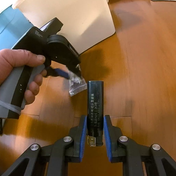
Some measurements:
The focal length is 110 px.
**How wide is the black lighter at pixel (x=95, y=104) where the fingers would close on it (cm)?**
Approx. 1.9 centimeters

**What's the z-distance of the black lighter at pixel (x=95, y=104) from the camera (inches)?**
Approx. 4.9 inches

